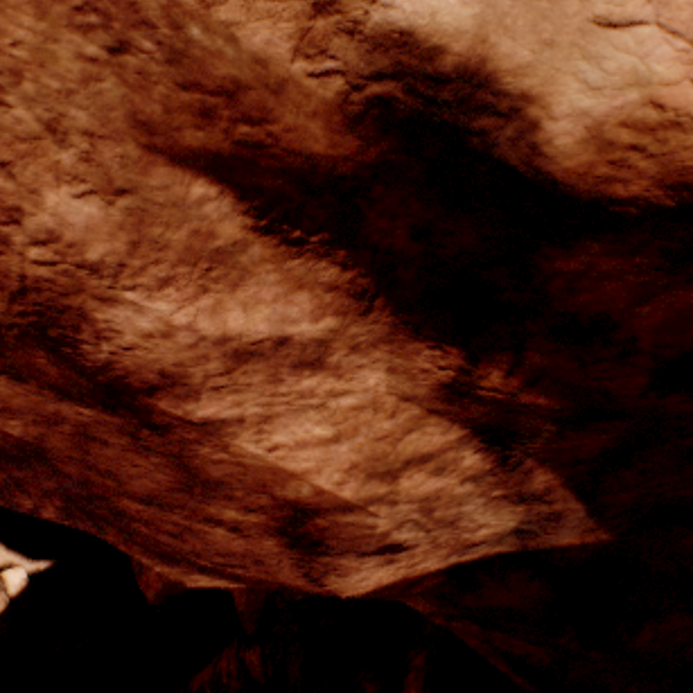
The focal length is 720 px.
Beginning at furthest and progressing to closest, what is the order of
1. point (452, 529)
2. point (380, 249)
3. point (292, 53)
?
point (452, 529), point (380, 249), point (292, 53)

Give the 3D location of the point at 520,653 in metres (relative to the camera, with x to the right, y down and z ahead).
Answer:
(1.52, 2.72, 6.28)

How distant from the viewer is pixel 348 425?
10.6ft

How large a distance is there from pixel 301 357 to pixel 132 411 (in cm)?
90

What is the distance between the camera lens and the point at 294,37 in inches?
70.5

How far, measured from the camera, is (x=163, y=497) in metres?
3.96

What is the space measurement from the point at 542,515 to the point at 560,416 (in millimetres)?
1341

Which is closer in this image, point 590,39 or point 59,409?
point 590,39

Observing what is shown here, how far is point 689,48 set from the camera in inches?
65.3

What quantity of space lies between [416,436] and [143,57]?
2.03m

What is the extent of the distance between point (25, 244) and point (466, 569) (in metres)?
3.98

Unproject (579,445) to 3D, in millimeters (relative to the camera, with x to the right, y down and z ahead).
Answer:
(1082, 473, 3394)

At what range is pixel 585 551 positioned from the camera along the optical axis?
4.68m

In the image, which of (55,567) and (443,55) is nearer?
(443,55)

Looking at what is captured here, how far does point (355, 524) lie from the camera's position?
12.5 ft

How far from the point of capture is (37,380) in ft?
10.6

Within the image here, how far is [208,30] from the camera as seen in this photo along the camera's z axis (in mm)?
1802

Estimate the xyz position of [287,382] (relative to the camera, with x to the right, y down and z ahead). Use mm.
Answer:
(-248, 157, 2980)

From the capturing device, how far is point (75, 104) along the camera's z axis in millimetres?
2034

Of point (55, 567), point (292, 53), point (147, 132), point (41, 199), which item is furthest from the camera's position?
point (55, 567)

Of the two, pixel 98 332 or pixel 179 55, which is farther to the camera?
pixel 98 332

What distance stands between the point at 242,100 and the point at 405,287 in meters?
0.96

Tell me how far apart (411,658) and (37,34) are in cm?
1013
